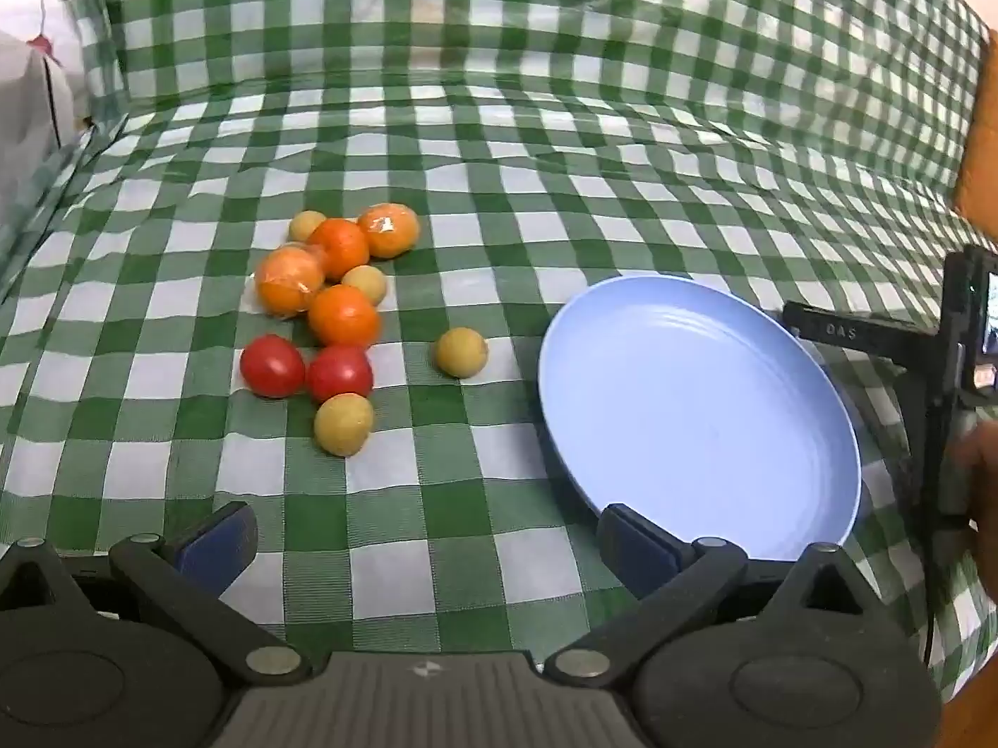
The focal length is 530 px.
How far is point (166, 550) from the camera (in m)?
0.091
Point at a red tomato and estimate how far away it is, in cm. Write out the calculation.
Pixel: (270, 363)
Edge pixels: (249, 344), (296, 391)
Size in pixels = √((296 - 249)² + (391 - 344)²) = 66 px
Actual size ≈ 3.3 cm
Distance from the camera = focal length · actual size / size in pixels = 530 · 3.3 / 66 = 26.5 cm
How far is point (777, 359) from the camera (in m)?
0.283
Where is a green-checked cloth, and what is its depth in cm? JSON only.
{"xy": [737, 99], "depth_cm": 52.1}
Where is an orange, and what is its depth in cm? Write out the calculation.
Pixel: (341, 315)
Edge pixels: (309, 312), (379, 319)
Size in pixels = √((379 - 309)² + (319 - 312)²) = 70 px
Actual size ≈ 3.7 cm
Distance from the camera = focal length · actual size / size in pixels = 530 · 3.7 / 70 = 28.0 cm
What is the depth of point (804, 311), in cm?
29.5
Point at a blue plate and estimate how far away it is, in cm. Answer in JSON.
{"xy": [682, 408], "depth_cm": 26.9}
